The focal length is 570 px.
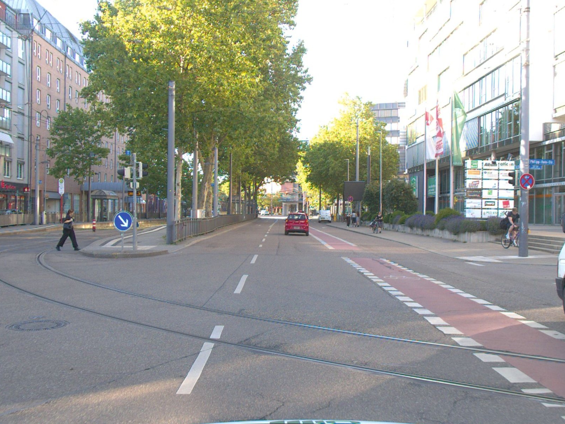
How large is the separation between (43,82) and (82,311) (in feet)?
240

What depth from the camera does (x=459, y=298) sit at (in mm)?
10537

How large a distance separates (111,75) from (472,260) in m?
17.1

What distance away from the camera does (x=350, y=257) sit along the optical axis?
19.9 m

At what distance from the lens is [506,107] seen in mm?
44470

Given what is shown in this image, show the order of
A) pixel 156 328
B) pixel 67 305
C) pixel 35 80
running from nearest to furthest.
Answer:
pixel 156 328 < pixel 67 305 < pixel 35 80

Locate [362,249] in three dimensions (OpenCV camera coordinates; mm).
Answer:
(3367, 1520, 24024)

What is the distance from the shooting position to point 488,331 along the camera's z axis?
7510mm

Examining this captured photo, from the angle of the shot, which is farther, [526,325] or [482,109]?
[482,109]

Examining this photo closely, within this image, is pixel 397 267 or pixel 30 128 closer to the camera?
pixel 397 267

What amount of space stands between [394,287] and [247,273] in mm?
3775

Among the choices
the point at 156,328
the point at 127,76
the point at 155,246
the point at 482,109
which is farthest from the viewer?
the point at 482,109

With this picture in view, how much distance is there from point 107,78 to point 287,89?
25.5 meters

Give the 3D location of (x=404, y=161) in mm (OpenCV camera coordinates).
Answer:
(16856, -6630, 78803)

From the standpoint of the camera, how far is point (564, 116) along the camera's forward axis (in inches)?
1435

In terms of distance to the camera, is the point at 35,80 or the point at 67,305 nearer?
the point at 67,305

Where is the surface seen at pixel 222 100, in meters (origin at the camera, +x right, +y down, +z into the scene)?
(-2.90, -5.17, 27.86)

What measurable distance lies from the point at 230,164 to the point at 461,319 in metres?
59.2

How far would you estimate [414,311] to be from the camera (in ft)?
29.1

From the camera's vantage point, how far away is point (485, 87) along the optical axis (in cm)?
4906

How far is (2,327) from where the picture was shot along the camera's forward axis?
25.0 feet

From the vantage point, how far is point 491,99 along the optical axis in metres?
47.9

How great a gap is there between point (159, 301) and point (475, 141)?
151ft
